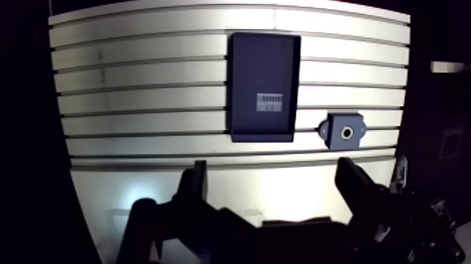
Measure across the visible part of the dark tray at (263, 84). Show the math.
True size ≈ 20.9 cm
Edges: (261, 142), (264, 33)
Size in the image = sqrt((264 - 261)^2 + (142 - 33)^2) = 109 px
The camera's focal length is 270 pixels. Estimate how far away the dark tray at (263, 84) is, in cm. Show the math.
Distance = focal length * true size / size in the image = 270 * 20.9 / 109 = 51.8 cm
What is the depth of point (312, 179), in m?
0.587
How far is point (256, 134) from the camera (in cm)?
52.9
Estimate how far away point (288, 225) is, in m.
0.106
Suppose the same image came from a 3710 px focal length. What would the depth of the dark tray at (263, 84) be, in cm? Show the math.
Distance = focal length * true size / size in the image = 3710 * 20.9 / 109 = 711.4 cm
